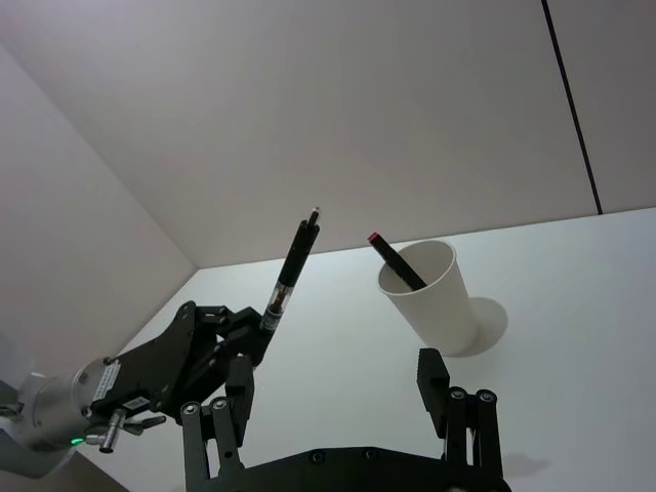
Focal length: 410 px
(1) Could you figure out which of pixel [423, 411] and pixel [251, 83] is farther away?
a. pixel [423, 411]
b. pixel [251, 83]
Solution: b.
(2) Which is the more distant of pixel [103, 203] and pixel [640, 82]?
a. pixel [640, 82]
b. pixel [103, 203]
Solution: b.
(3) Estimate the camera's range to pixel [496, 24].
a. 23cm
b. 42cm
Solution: b.
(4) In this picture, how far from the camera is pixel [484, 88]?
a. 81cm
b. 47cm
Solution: b.
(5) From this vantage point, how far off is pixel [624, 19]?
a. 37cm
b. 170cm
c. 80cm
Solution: a.
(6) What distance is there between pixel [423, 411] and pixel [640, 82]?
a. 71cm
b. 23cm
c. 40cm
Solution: c.
